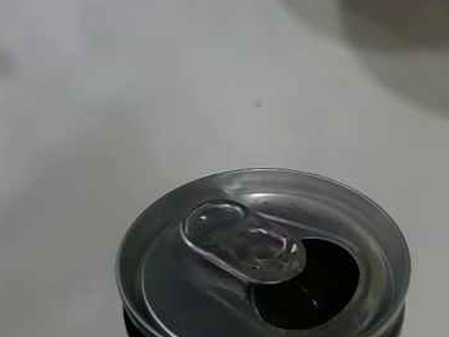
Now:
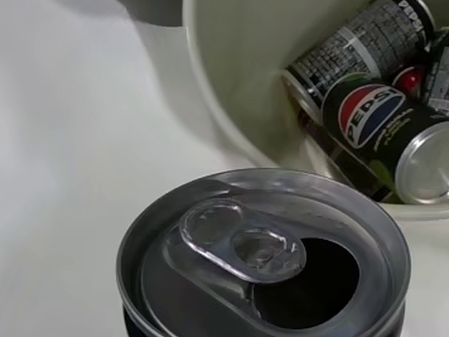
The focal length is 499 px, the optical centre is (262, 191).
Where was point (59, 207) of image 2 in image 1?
[125, 108]
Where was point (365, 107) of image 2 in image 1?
out of view
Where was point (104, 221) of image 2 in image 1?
[182, 123]
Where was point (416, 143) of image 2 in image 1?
out of view
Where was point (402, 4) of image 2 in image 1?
out of view
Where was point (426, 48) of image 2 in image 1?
out of view
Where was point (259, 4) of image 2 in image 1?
out of view
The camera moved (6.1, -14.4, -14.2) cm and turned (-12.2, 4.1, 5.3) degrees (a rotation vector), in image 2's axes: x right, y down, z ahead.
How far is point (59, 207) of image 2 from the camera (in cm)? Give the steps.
Match in image 1: (125, 108)
Lens distortion: small
With the camera's turn undone = (125, 108) rotated by (12.2, -4.1, -5.3) degrees = (63, 6)
Parallax in y = 6 - 207 = -201 px
Pixels from centre = 6 - 191 = -185 px
Depth = (focal length * move down - pixels from centre * move ahead) / parallax = (499 * (-14.4) - (-185) * (-14.2)) / (-201) = (-7185.6 - 2627) / (-201) = -9812.6 / (-201) = 48.8 cm
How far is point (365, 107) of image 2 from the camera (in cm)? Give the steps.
Match in image 1: out of view, so can't triangulate
Depth ~ 27.6 cm
